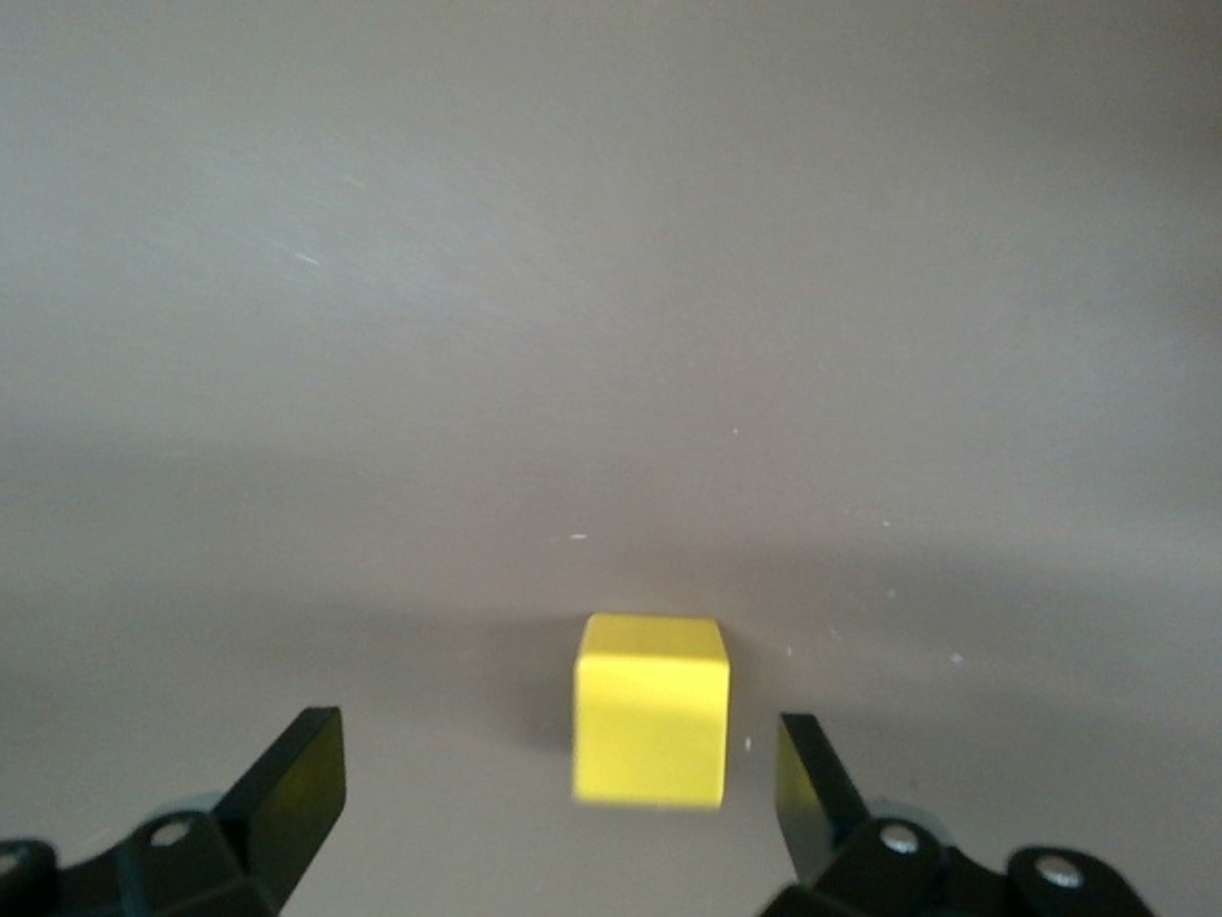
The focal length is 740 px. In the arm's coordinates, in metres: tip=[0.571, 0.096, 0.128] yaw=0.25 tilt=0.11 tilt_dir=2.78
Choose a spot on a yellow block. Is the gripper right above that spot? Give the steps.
Yellow block: pixel (652, 679)
Where the gripper would land: (613, 596)
Offset right in the picture: about 0.016 m
Offset up in the picture: about -0.017 m
Picture right, in the arm's axes = (cos(yaw), sin(yaw)) = (cos(0.25), sin(0.25)) = (0.969, 0.247)
Picture up, in the arm's axes = (-sin(yaw), cos(yaw)) = (-0.247, 0.969)
Move = offset right * picture right + offset up * picture up = 0.016 * (0.969, 0.247) + (-0.017) * (-0.247, 0.969) = (0.020, -0.013) m
Goal = tip + move = (0.571, 0.096) + (0.020, -0.013) = (0.591, 0.083) m
Distance to move = sqrt(0.020^2 + (-0.013)^2) = 0.024 m
Lined up (within 0.02 m)? 0.024 >= 0.02, so no
